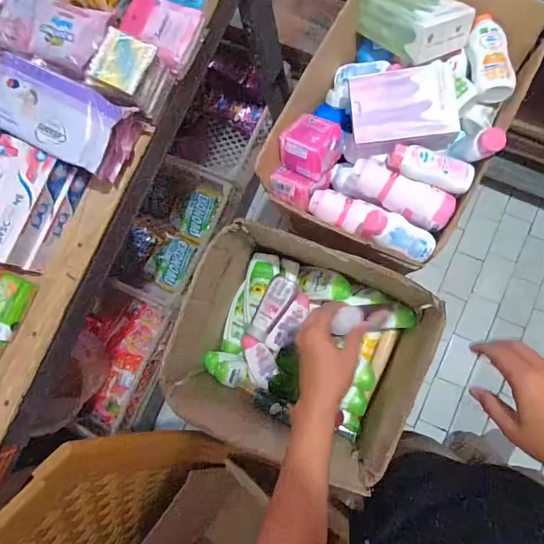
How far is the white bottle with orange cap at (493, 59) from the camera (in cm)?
64.4
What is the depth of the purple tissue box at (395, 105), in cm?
62.0
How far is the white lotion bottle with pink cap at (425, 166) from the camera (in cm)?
58.6
